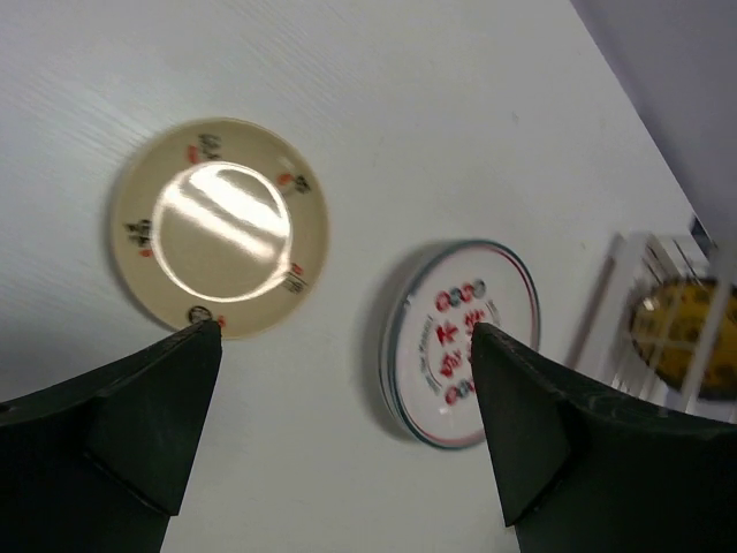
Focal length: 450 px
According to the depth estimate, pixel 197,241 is 31.1 centimeters from the camera.
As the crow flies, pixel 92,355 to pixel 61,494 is 24.5 centimeters.
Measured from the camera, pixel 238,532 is 35.4 centimeters away.
